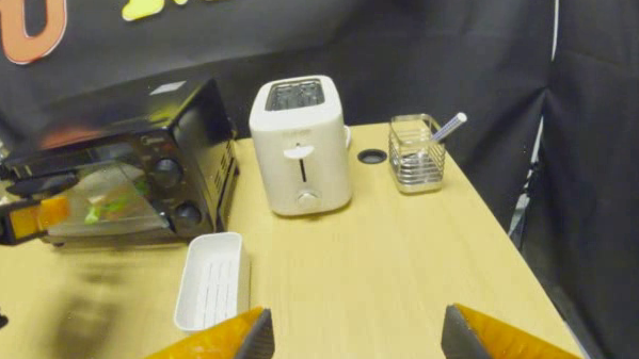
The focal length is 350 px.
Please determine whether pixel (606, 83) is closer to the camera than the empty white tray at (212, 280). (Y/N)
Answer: N
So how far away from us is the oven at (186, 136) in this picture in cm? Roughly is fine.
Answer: The oven at (186, 136) sits 39 cm from the camera.
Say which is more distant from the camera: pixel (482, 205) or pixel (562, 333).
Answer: Of pixel (482, 205) and pixel (562, 333), the one farther from the camera is pixel (482, 205).
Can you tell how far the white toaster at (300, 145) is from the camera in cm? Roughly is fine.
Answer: From the lens, the white toaster at (300, 145) is about 43 cm away.
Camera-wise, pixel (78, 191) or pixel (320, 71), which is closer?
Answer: In this photo, of pixel (78, 191) and pixel (320, 71), the one closer to the camera is pixel (78, 191).
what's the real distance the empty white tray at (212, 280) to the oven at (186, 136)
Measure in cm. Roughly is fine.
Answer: Taking depth into account, the empty white tray at (212, 280) and the oven at (186, 136) are 20 cm apart.
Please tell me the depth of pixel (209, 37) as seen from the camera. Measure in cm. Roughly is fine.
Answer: Pixel (209, 37) has a depth from the camera of 71 cm.
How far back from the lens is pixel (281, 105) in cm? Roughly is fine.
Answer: The camera depth at pixel (281, 105) is 48 cm.
